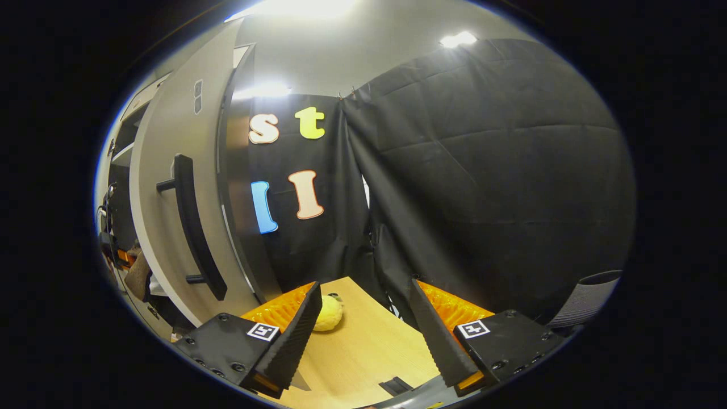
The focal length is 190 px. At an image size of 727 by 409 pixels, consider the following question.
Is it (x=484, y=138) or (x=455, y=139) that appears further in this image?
(x=455, y=139)

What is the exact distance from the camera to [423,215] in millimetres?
785

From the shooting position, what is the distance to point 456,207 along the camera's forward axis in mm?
619

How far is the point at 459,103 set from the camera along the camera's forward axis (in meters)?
0.509

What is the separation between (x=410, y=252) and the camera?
0.831 metres

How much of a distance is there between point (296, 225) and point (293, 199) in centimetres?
16.8

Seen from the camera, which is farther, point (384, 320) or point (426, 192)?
point (426, 192)

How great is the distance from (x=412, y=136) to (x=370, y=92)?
53.7cm

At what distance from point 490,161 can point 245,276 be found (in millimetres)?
773

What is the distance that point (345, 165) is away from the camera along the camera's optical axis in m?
1.165

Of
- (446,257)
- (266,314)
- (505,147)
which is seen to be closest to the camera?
(266,314)

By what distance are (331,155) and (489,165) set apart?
960mm

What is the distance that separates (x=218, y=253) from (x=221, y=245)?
0.066 feet

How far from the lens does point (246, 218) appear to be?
38.6 centimetres

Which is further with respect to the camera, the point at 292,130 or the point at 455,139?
the point at 292,130

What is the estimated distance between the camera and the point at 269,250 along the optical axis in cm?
85.4

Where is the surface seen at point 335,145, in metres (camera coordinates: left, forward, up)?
(0.196, 1.169, 0.496)

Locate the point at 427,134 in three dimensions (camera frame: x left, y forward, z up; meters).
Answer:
(-0.268, 0.664, 0.351)

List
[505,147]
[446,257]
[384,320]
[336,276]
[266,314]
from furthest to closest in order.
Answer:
[336,276], [446,257], [384,320], [505,147], [266,314]

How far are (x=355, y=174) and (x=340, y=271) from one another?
729 millimetres

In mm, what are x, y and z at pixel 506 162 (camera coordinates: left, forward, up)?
(-463, 435, 168)

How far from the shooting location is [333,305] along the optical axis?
556 mm

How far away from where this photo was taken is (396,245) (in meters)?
0.977
